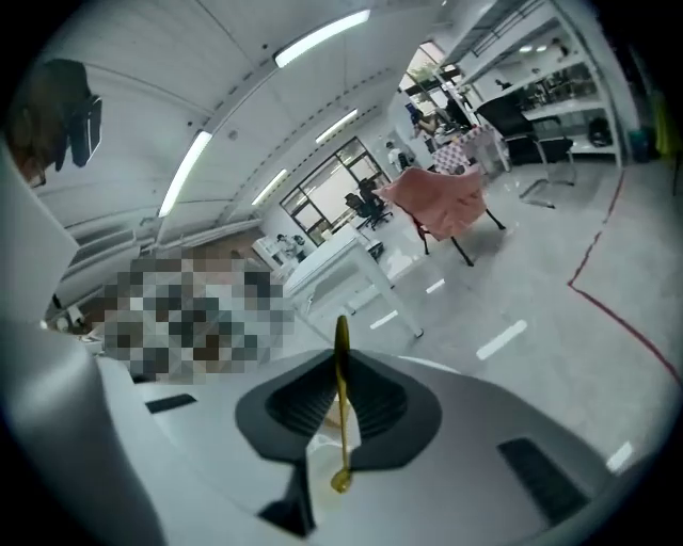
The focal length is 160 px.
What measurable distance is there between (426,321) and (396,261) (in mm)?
1027

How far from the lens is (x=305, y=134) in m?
2.683

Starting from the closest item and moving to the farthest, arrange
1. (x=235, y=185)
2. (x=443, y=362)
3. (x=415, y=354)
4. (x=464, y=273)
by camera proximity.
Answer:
(x=443, y=362) → (x=415, y=354) → (x=464, y=273) → (x=235, y=185)

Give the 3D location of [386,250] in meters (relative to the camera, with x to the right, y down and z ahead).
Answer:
(0.674, -0.300, 2.372)

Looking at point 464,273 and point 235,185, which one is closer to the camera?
point 464,273

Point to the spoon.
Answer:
(339, 405)

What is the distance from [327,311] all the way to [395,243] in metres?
1.784

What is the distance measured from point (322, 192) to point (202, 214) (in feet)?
11.278

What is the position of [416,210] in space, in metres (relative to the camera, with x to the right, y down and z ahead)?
(0.535, -0.428, 1.057)

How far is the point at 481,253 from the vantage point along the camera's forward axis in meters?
1.010

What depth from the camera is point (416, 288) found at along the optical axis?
1.302 metres

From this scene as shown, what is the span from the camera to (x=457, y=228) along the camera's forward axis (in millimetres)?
945

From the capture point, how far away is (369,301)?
5.457 ft

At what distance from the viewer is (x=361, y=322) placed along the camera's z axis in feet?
4.866

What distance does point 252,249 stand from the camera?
4270 mm

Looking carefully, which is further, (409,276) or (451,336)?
(409,276)

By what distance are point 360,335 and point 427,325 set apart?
1.973 feet

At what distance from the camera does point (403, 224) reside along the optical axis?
2.658m
